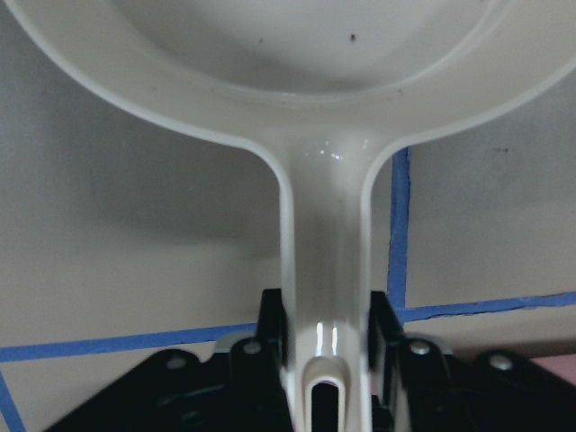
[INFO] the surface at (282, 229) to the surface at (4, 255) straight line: 16.1 cm
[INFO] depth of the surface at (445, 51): 17.4 cm
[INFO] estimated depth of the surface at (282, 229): 14.1 cm
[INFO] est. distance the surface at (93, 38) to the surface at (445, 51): 13.8 cm
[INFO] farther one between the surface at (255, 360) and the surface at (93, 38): The surface at (93, 38)
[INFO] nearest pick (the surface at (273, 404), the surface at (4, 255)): The surface at (273, 404)
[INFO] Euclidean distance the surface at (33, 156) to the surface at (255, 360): 16.3 cm
